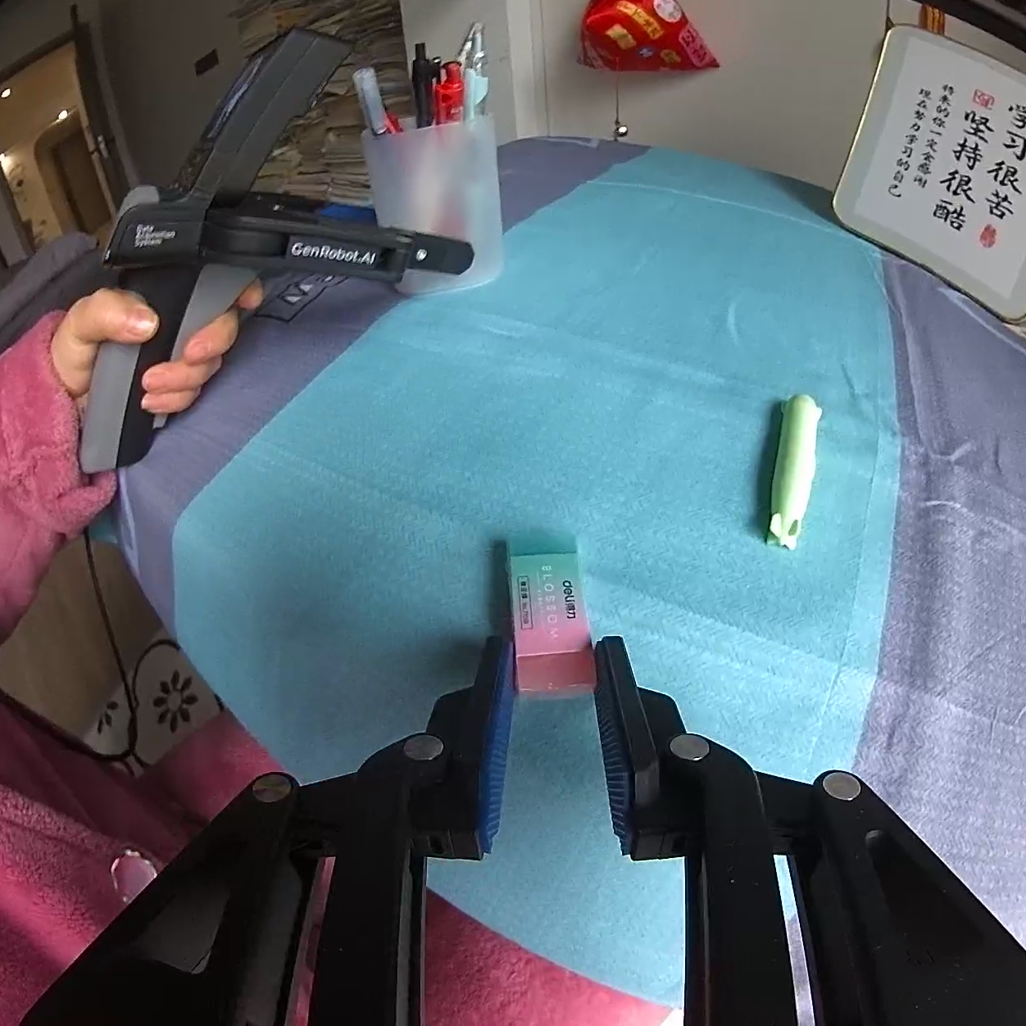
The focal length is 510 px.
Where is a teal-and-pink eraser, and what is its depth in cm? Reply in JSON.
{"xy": [550, 624], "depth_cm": 12.6}
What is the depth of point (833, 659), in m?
0.125
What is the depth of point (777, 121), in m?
0.488
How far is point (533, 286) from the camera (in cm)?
24.9
